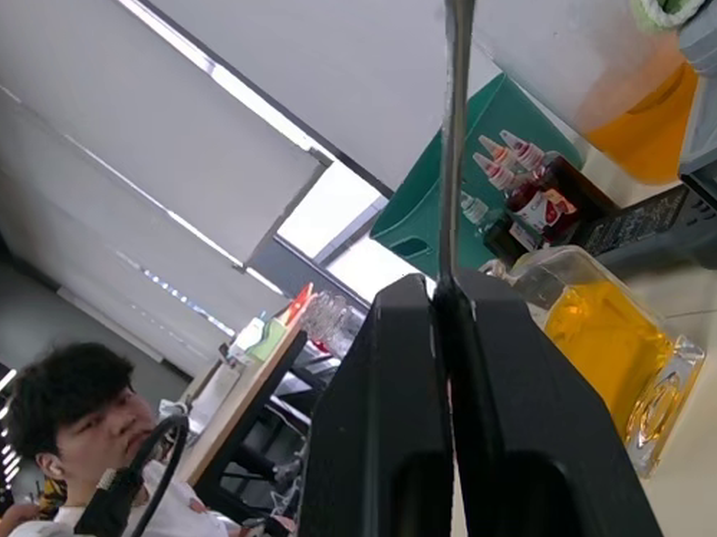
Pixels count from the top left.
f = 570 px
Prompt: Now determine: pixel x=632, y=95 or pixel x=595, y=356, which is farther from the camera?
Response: pixel x=632, y=95

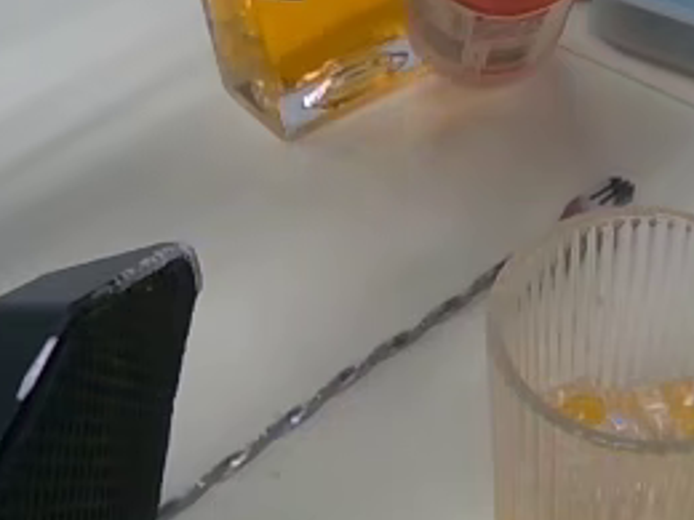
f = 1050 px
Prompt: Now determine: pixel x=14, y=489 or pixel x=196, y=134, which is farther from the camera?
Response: pixel x=196, y=134

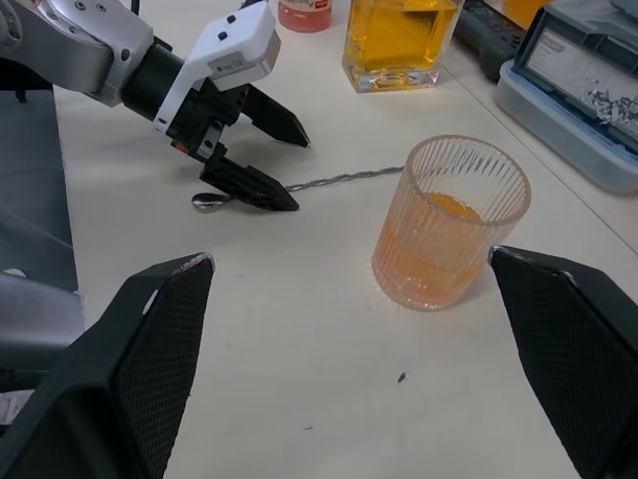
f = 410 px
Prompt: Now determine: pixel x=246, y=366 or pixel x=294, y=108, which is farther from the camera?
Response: pixel x=294, y=108

